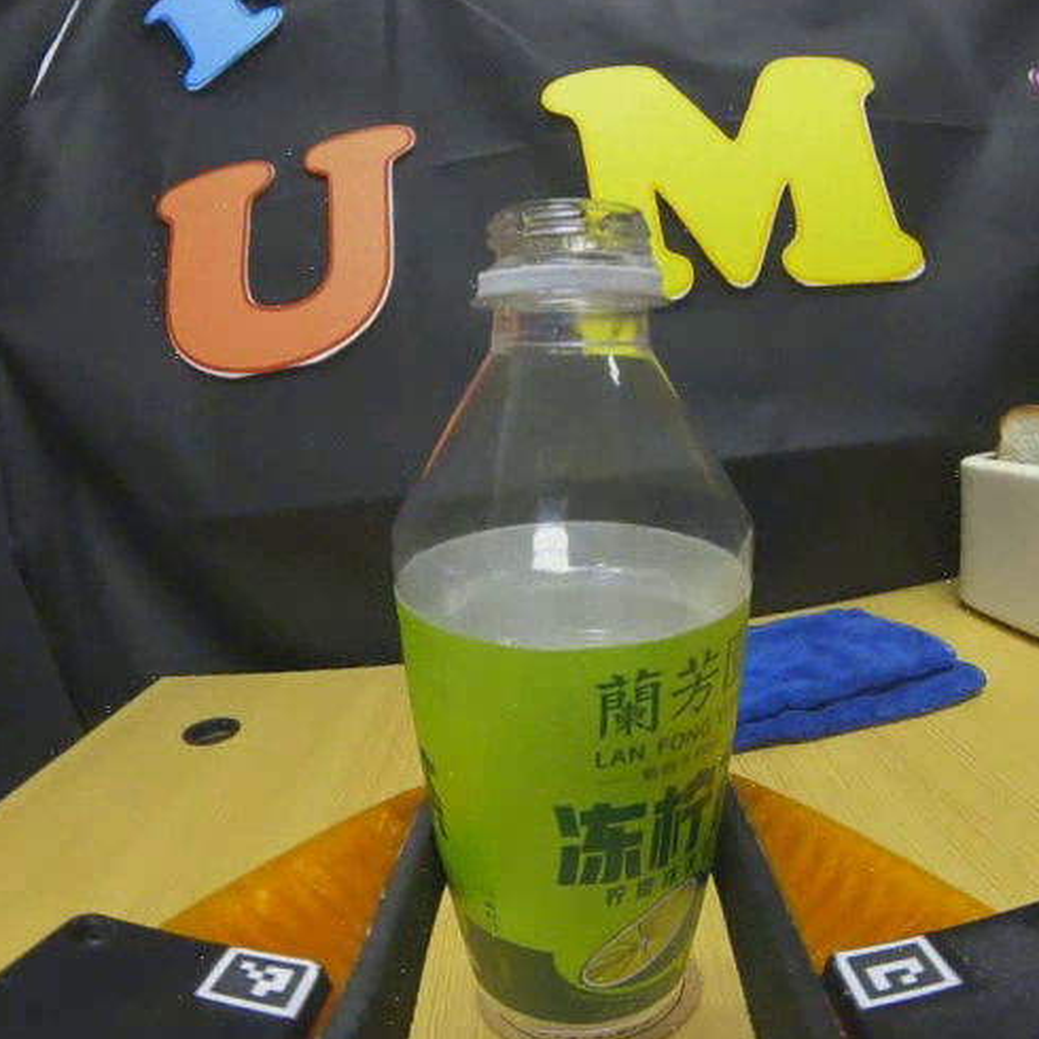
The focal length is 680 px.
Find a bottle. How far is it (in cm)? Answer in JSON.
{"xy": [573, 539], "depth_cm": 9.2}
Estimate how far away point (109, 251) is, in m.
0.563
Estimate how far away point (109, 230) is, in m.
0.561
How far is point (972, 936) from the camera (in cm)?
6.0
